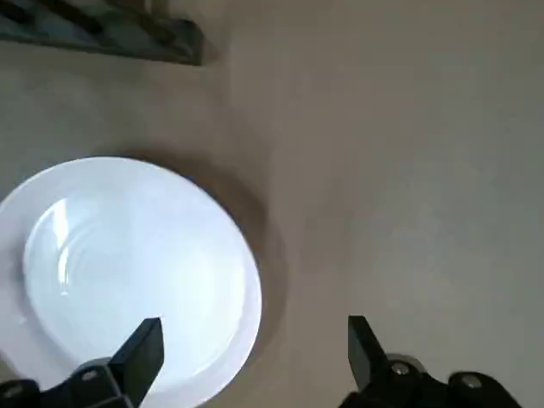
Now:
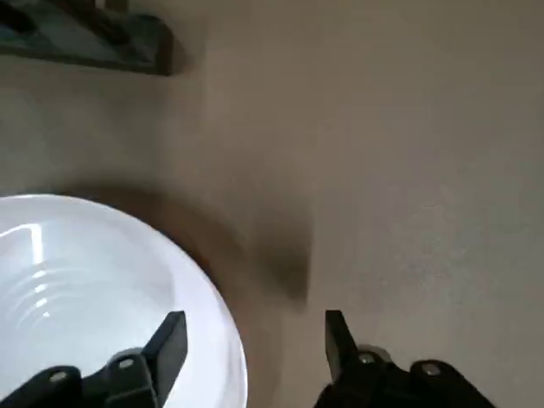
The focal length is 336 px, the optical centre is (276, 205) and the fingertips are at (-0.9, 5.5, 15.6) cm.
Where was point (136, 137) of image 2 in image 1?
[173, 114]
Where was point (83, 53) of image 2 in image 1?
[138, 49]
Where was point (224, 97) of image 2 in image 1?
[243, 83]
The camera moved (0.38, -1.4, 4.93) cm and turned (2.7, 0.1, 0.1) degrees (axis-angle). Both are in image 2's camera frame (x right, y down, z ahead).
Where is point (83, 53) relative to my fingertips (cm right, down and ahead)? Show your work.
Match in image 1: (138, 49)
Lens distortion: small
Corrected for the turn = (138, 49) rotated by (-2.7, -0.1, -0.1) degrees = (140, 68)
Disparity in x = 140 − 83 = 57 px
Pixels from centre = 140 − 276 = -136 px
Depth = (focal length × move right − pixels from centre × move ahead) ÷ disparity = (336 × 0.38 − (-136) × 4.93) ÷ 57 = (127.68 − (-670.48)) ÷ 57 = 798.16 ÷ 57 = 14.0 cm
Right of the camera ≈ -8.2 cm
Down from the camera ≈ -6.4 cm
Offset = (right, down, depth) − fingertips = (-8.2, -6.4, 14.0) − (-0.9, 5.5, 15.6) = (-7.3, -11.9, -1.6) cm
Would the fingertips close on that exact spot? no
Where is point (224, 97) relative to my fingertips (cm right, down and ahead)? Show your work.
Match in image 1: (243, 83)
Lens distortion: small
Corrected for the turn = (243, 83) rotated by (-2.7, -0.1, -0.1) degrees = (243, 101)
Disparity in x = 243 − 224 = 19 px
Pixels from centre = 243 − 276 = -33 px
Depth = (focal length × move right − pixels from centre × move ahead) ÷ disparity = (336 × 0.38 − (-33) × 4.93) ÷ 19 = (127.68 − (-162.69)) ÷ 19 = 290.37 ÷ 19 = 15.3 cm
Right of the camera = (x − centre x) × depth ÷ focal length = (224 − 276) × 15.3 ÷ 336 = -2.4 cm
Down from the camera = (y − centre y) × depth ÷ focal length = (97 − 205) × 15.3 ÷ 336 = -4.9 cm
Offset = (right, down, depth) − fingertips = (-2.4, -4.9, 15.3) − (-0.9, 5.5, 15.6) = (-1.5, -10.4, -0.3) cm
Would the fingertips close on that exact spot? no
